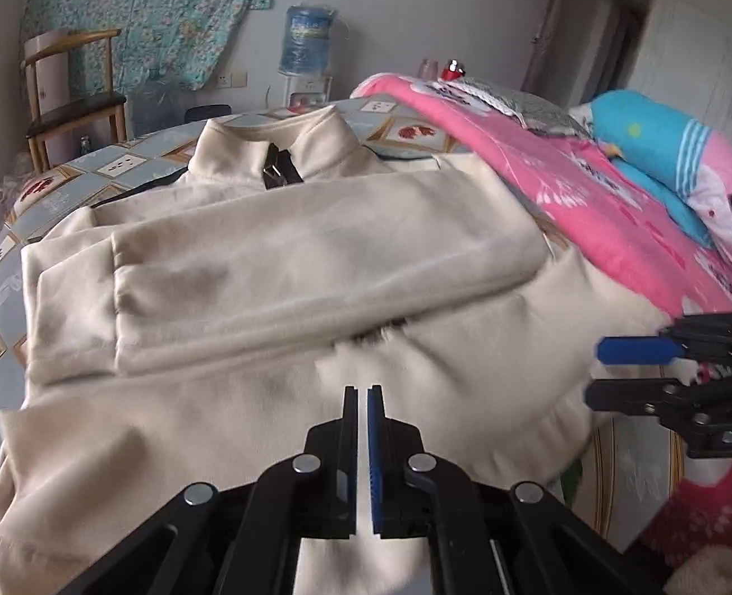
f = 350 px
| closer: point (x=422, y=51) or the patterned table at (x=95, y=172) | The patterned table at (x=95, y=172) |
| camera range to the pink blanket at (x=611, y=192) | 57.6 cm |
